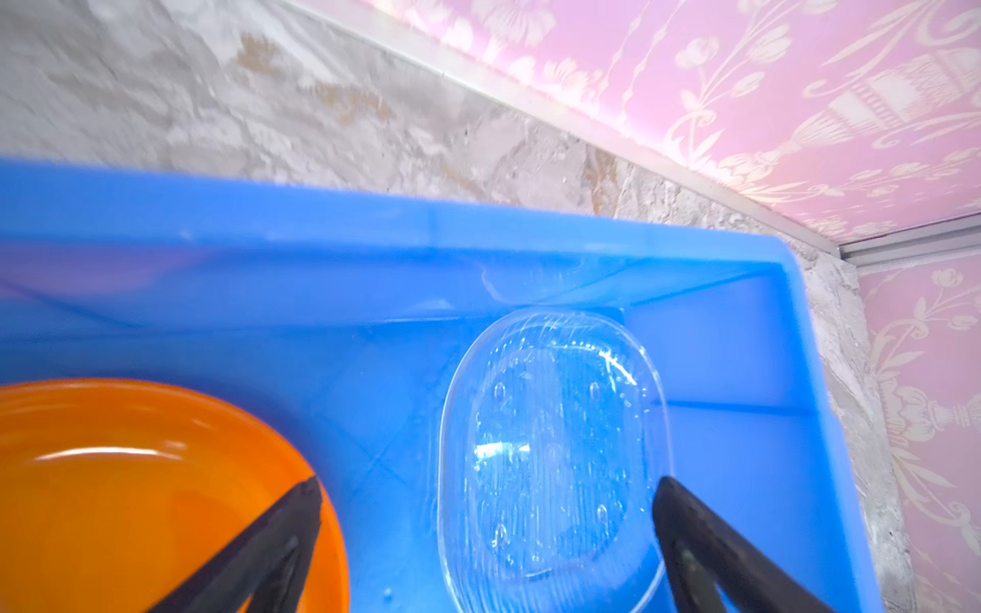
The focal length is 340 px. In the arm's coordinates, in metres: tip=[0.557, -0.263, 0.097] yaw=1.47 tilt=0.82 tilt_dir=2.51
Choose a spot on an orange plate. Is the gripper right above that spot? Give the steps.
Orange plate: at (141, 471)
Where the gripper would land: (408, 454)
Error right in the picture ≈ -0.087 m
Error up in the picture ≈ 0.005 m (measured parallel to the ground, though from here the point appears below the landing spot)
Picture right, in the arm's axes = (cos(yaw), sin(yaw)) = (cos(1.47), sin(1.47)) = (0.101, 0.995)
Picture up, in the arm's axes = (-sin(yaw), cos(yaw)) = (-0.995, 0.101)
Move = error right · picture right + error up · picture up = -0.087 · (0.101, 0.995) + 0.005 · (-0.995, 0.101) = (-0.014, -0.086) m
New position = tip + move = (0.557, -0.263) + (-0.014, -0.086) = (0.543, -0.349) m
Distance to move = √((-0.014)² + (-0.086)²) = 0.087 m
Lined up (within 0.02 m)? 0.087 ≥ 0.02, so no
